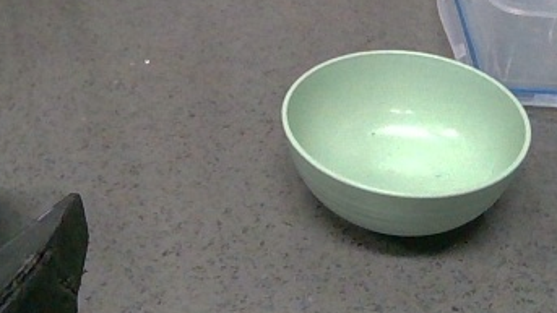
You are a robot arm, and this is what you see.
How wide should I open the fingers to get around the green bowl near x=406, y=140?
approx. 12.8 cm
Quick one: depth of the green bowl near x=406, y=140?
approx. 41.4 cm
